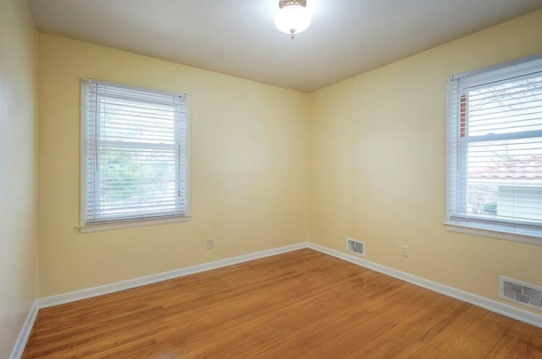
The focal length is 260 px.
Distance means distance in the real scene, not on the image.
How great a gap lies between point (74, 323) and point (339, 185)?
332 centimetres

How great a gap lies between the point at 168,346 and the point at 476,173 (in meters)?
3.06

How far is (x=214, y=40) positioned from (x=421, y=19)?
1892mm

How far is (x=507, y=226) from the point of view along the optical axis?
7.52ft

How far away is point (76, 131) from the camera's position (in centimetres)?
252

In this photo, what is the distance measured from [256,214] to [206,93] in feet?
5.92

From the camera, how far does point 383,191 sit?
10.6ft

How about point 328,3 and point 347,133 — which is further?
point 347,133

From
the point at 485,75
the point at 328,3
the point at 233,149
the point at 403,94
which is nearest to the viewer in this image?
the point at 328,3

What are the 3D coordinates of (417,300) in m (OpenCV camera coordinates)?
(1.44, 1.19, 2.53)

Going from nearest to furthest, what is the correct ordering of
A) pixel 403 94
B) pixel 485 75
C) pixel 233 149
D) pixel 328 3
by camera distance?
pixel 328 3 < pixel 485 75 < pixel 403 94 < pixel 233 149

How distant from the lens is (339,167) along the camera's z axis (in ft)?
12.4

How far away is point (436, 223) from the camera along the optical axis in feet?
9.00

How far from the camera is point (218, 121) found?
3.40m

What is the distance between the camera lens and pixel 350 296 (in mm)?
2628

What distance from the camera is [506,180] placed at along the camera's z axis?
2.29 m

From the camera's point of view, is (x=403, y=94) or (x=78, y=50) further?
(x=403, y=94)

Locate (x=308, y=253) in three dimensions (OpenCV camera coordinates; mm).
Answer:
(581, 1156, 4010)

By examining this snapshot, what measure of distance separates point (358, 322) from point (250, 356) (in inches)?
38.3

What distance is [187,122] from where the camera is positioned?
314 centimetres

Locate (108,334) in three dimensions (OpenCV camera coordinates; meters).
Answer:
(-1.27, 1.21, 2.00)

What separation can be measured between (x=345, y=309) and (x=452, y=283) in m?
1.18

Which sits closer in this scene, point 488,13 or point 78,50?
point 488,13
